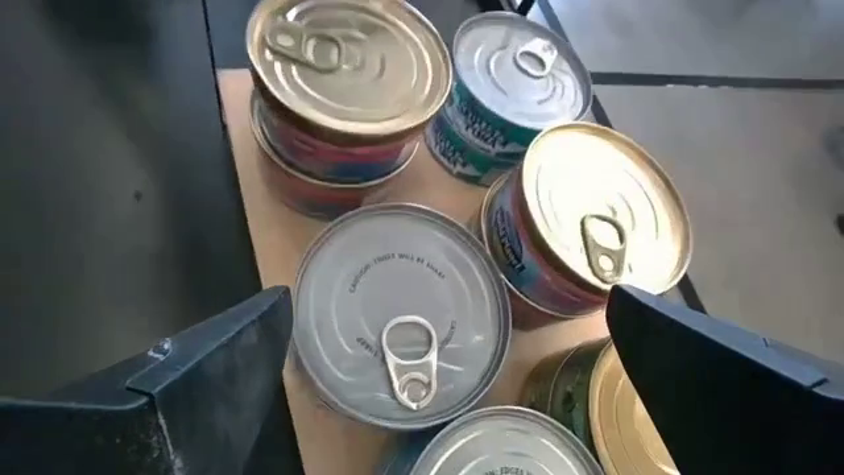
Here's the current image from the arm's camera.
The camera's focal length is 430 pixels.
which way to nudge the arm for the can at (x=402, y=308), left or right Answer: I'm going with left.
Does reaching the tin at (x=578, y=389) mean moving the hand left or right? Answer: Going by the photo, right.
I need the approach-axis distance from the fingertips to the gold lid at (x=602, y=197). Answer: It's 9.3 centimeters.
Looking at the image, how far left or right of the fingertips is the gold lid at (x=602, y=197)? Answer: Maybe 7.3 centimeters right.
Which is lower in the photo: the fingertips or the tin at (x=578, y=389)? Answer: In the photo, the tin at (x=578, y=389) appears lower than the fingertips.
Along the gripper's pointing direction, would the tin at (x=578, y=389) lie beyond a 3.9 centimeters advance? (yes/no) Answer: Yes
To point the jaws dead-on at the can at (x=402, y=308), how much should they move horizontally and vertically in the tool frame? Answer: Move 1.7 centimeters left and 3.1 centimeters down.
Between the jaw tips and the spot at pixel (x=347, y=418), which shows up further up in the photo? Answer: In the photo, the jaw tips appear further up.
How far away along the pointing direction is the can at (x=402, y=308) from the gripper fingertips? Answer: The can at (x=402, y=308): 5.3 centimeters.
